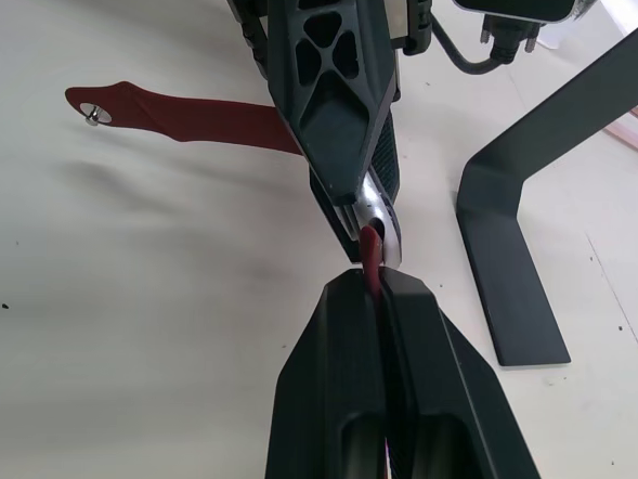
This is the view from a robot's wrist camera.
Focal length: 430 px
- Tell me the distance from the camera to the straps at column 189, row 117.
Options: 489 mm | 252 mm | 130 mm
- 130 mm
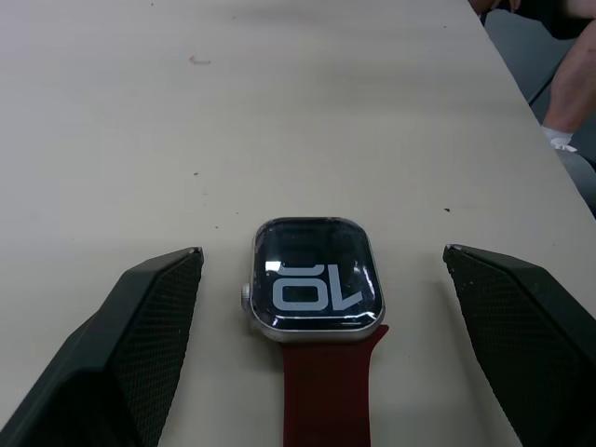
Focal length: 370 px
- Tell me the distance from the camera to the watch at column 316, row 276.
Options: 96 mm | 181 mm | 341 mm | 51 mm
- 96 mm
